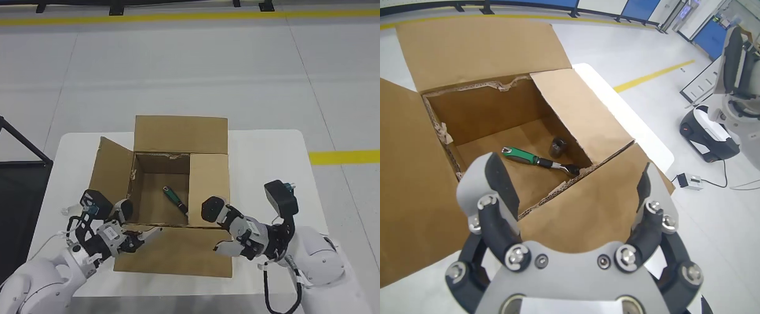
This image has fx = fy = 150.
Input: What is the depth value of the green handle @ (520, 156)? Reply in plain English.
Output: Roughly 0.353 metres.
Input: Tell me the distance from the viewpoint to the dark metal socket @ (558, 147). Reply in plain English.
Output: 0.376 metres from the camera.
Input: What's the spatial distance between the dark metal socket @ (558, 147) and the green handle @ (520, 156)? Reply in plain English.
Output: I get 0.095 metres.
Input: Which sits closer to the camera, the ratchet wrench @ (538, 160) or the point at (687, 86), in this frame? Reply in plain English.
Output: Closer: the ratchet wrench @ (538, 160)
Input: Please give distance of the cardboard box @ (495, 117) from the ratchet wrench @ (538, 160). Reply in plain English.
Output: They're about 0.141 metres apart.
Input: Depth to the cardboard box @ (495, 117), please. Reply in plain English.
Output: It's 0.337 metres away.
